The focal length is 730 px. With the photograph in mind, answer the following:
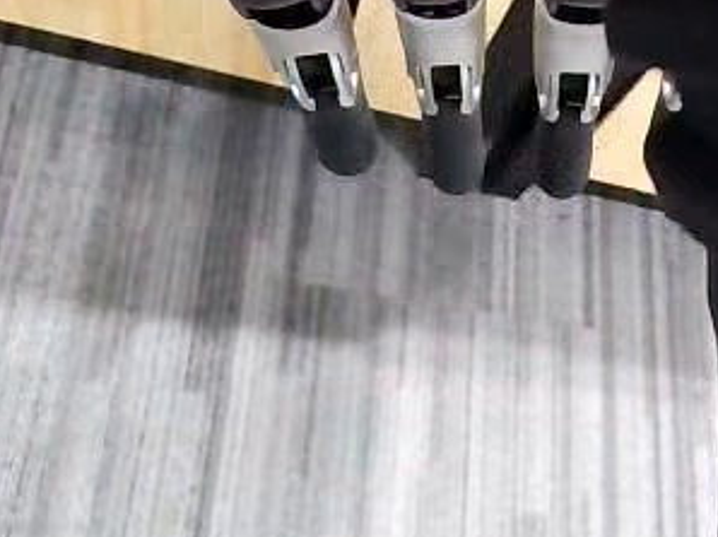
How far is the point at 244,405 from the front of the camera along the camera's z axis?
64.6 cm

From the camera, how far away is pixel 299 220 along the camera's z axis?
709 millimetres

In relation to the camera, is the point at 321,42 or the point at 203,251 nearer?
the point at 321,42

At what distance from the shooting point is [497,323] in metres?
0.697

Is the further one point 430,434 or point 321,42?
point 430,434

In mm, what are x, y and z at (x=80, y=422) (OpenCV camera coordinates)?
(-212, 125, 629)

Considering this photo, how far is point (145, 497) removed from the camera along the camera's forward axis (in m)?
0.613

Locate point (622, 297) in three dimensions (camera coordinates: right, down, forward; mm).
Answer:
(270, 27, 721)

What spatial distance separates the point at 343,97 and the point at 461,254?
22.71 inches

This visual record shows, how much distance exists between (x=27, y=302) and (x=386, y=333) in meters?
0.283

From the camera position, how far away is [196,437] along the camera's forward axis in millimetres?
633

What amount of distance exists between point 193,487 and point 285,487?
0.230ft

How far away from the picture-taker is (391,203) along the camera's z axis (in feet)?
2.380

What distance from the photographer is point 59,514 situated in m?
0.602

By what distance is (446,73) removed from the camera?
0.165 meters

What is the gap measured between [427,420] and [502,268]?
0.559 feet

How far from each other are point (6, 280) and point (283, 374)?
22.2 cm

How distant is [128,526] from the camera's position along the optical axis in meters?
0.603

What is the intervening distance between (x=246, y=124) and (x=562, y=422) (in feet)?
1.330

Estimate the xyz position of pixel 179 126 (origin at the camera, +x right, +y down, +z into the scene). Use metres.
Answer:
(-0.151, -0.122, 0.727)
